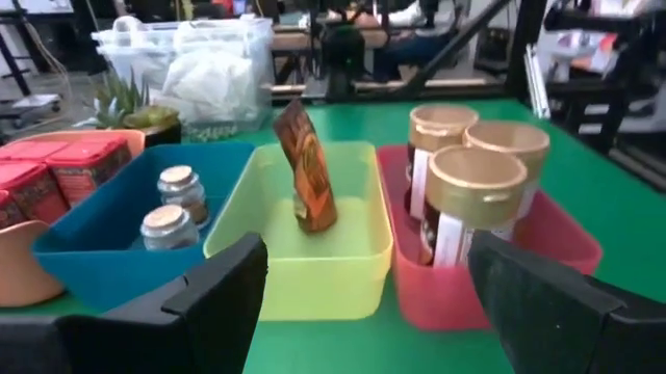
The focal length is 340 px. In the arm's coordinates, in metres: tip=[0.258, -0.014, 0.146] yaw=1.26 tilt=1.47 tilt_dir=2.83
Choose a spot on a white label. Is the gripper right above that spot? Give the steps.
White label: at (419, 156)
Spot straight below the gripper: below the picture
Gap right in the picture: about 0.062 m
Gap up in the picture: about 0.191 m
Picture right, in the arm's axes = (cos(yaw), sin(yaw)) = (cos(1.26), sin(1.26)) = (0.306, 0.952)
Picture up, in the arm's axes = (-sin(yaw), cos(yaw)) = (-0.952, 0.306)
Move = gap right * picture right + gap up * picture up = 0.062 * (0.306, 0.952) + 0.191 * (-0.952, 0.306) = (-0.163, 0.117) m
New position = tip + move = (0.258, -0.014) + (-0.163, 0.117) = (0.095, 0.103) m
Distance to move = sqrt((-0.163)^2 + 0.117^2) = 0.201 m
Lined up (within 0.02 m)? 0.201 >= 0.02, so no
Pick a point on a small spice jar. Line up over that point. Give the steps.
Small spice jar: at (475, 183)
Spot straight below the gripper: below the picture
Gap right in the picture: about 0.069 m
Gap up in the picture: about 0.088 m
Picture right, in the arm's axes = (cos(yaw), sin(yaw)) = (cos(1.26), sin(1.26)) = (0.306, 0.952)
Picture up, in the arm's axes = (-sin(yaw), cos(yaw)) = (-0.952, 0.306)
Move = gap right * picture right + gap up * picture up = 0.069 * (0.306, 0.952) + 0.088 * (-0.952, 0.306) = (-0.063, 0.093) m
New position = tip + move = (0.258, -0.014) + (-0.063, 0.093) = (0.195, 0.079) m
Distance to move = sqrt((-0.063)^2 + 0.093^2) = 0.112 m
Lined up before the move (within 0.02 m)? 0.112 >= 0.02, so no
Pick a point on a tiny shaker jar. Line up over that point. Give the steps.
Tiny shaker jar: at (170, 232)
Spot straight below the gripper: below the picture
Gap right in the picture: about -0.154 m
Gap up in the picture: about 0.148 m
Picture right, in the arm's axes = (cos(yaw), sin(yaw)) = (cos(1.26), sin(1.26)) = (0.306, 0.952)
Picture up, in the arm's axes = (-sin(yaw), cos(yaw)) = (-0.952, 0.306)
Move = gap right * picture right + gap up * picture up = -0.154 * (0.306, 0.952) + 0.148 * (-0.952, 0.306) = (-0.188, -0.101) m
New position = tip + move = (0.258, -0.014) + (-0.188, -0.101) = (0.070, -0.115) m
Distance to move = sqrt((-0.188)^2 + (-0.101)^2) = 0.213 m
Lined up before the move (within 0.02 m)? 0.213 >= 0.02, so no
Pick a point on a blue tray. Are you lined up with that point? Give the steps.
Blue tray: at (98, 258)
Spot straight below the gripper: below the picture
Gap right in the picture: about -0.180 m
Gap up in the picture: about 0.098 m
Picture right, in the arm's axes = (cos(yaw), sin(yaw)) = (cos(1.26), sin(1.26)) = (0.306, 0.952)
Picture up, in the arm's axes = (-sin(yaw), cos(yaw)) = (-0.952, 0.306)
Move = gap right * picture right + gap up * picture up = -0.180 * (0.306, 0.952) + 0.098 * (-0.952, 0.306) = (-0.148, -0.141) m
New position = tip + move = (0.258, -0.014) + (-0.148, -0.141) = (0.110, -0.155) m
Distance to move = sqrt((-0.148)^2 + (-0.141)^2) = 0.204 m
Lined up (within 0.02 m)? 0.204 >= 0.02, so no
